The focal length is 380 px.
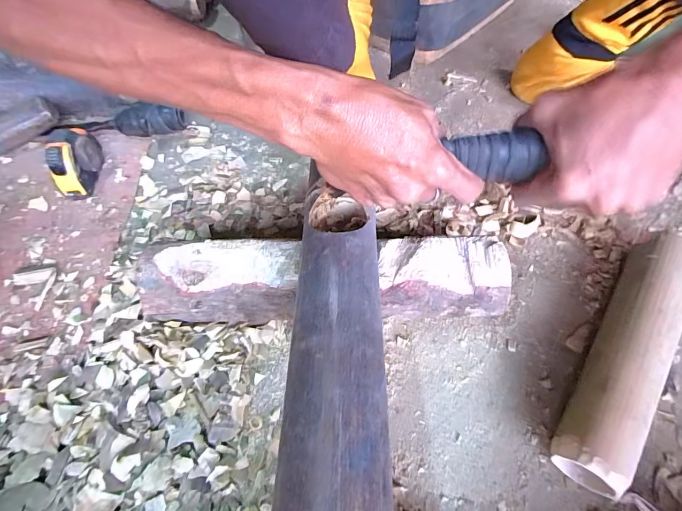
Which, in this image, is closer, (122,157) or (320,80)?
(320,80)

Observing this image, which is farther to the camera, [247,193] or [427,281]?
[247,193]

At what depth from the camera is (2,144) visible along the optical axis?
453mm

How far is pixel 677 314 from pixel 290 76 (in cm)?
34.1

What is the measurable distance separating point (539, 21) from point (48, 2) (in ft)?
2.183

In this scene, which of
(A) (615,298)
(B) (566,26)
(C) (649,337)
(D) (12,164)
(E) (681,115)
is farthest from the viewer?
(D) (12,164)

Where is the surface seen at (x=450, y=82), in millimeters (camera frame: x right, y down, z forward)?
(153, -242, 534)

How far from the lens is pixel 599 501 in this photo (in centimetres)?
27.6

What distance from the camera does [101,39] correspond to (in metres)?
0.210

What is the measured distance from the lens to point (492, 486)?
287 millimetres

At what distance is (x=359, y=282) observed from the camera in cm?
25.8

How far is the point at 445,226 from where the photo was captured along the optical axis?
0.400m

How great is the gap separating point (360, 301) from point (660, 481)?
0.264 meters

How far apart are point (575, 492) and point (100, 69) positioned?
1.379ft

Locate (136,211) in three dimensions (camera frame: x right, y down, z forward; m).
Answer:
(-0.231, -0.050, 0.431)

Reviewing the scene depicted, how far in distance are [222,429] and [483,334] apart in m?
0.239

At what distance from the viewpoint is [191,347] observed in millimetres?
337

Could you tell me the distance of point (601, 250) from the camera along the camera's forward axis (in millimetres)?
383

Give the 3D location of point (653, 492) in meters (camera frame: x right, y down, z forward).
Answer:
(0.228, 0.173, 0.278)

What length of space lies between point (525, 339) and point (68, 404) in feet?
1.289

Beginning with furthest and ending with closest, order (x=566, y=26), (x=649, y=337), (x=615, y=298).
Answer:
1. (x=566, y=26)
2. (x=615, y=298)
3. (x=649, y=337)

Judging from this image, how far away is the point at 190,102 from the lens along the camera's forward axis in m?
0.229

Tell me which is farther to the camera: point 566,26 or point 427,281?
point 566,26
